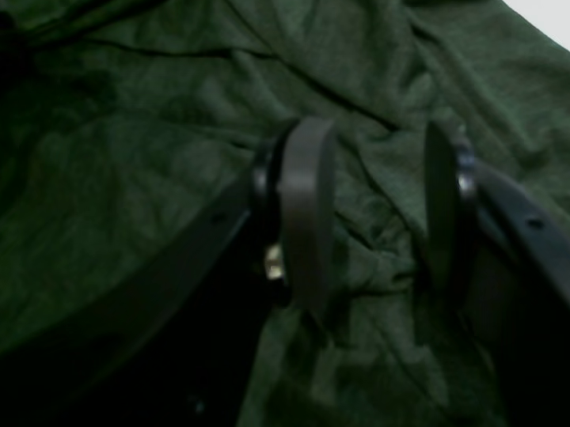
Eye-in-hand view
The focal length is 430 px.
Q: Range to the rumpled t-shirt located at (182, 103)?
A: ~23.9 centimeters.
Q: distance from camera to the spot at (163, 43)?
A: ~25.0 centimeters.
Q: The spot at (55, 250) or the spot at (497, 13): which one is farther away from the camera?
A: The spot at (55, 250).
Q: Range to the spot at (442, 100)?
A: ~18.7 centimeters.
